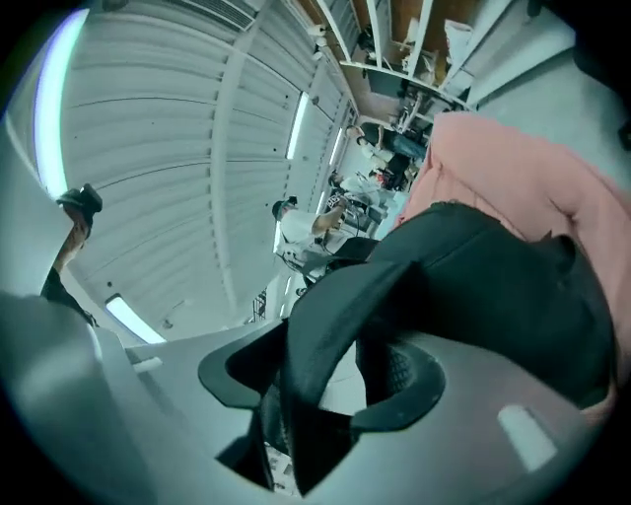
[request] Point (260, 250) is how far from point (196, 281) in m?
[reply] 1.90 metres
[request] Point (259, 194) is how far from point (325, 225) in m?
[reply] 2.42 metres
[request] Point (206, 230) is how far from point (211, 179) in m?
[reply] 0.81 metres
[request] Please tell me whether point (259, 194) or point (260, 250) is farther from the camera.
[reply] point (260, 250)
